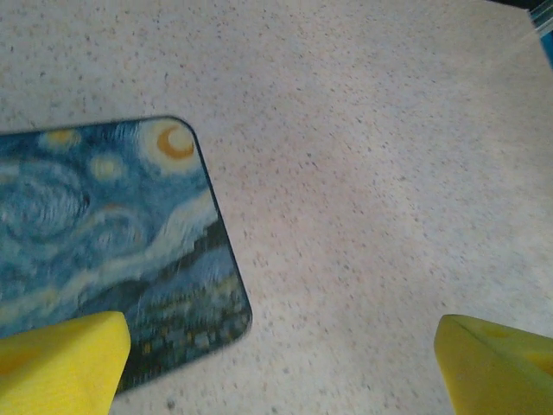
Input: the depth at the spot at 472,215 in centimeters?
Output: Looks like 37.3cm.
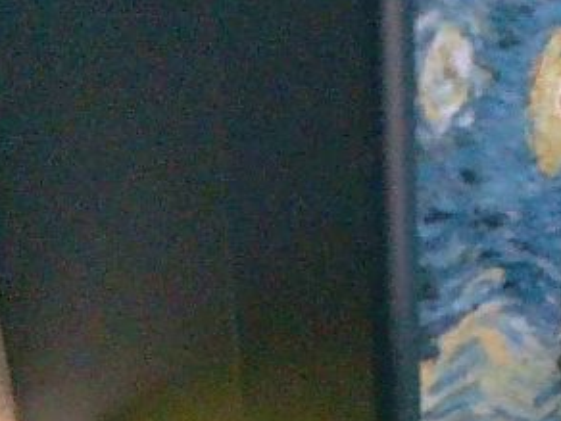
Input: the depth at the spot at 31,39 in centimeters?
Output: Looks like 7.6cm.
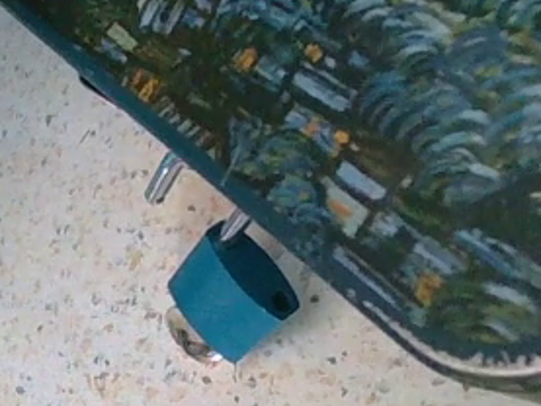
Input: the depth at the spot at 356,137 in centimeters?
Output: Looks like 8.0cm.
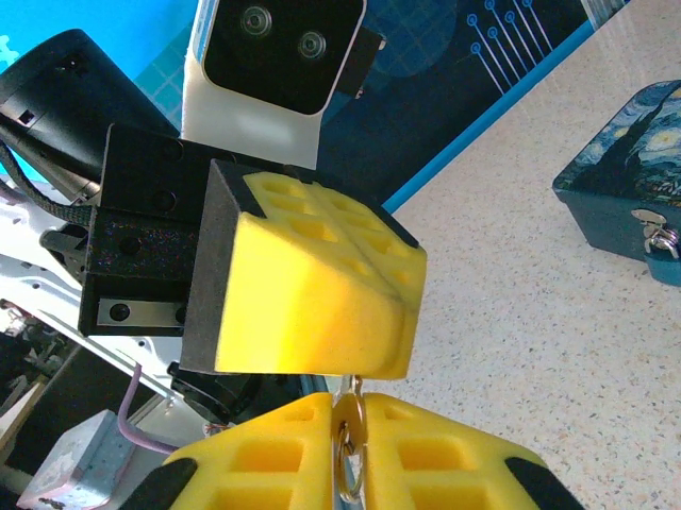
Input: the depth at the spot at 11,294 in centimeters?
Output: Looks like 38.0cm.
